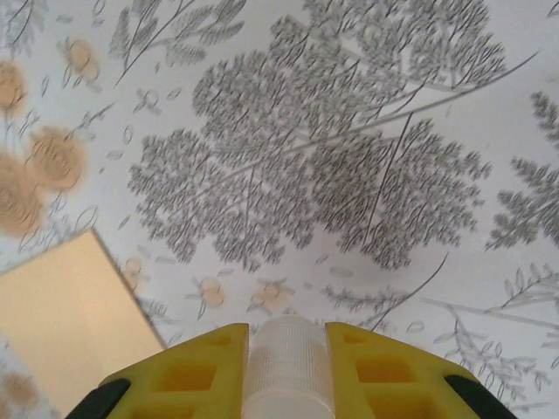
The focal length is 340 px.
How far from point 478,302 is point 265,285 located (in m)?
0.09

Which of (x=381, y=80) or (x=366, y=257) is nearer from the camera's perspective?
(x=381, y=80)

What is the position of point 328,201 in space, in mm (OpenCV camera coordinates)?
(18, -3, 135)

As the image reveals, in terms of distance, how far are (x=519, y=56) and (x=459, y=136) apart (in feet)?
0.09

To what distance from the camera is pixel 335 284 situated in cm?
14.6

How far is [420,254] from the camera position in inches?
5.22

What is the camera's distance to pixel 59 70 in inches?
5.78

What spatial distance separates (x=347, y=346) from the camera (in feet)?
0.25

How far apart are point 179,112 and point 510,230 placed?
13.4 cm

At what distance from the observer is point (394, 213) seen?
0.428ft

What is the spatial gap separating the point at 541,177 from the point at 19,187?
23.0cm

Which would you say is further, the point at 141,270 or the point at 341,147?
the point at 141,270

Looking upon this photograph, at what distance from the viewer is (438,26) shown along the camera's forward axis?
109mm

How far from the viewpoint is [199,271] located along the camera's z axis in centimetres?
16.1

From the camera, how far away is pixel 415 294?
138 mm

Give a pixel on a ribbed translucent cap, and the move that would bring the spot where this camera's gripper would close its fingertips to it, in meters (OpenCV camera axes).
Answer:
(288, 371), offset (0.000, 0.000, -0.018)

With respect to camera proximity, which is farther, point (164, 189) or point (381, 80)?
point (164, 189)

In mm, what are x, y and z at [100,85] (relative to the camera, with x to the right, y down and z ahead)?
(-77, -53, 144)

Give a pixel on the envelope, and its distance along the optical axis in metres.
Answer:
(70, 323), 0.192 metres
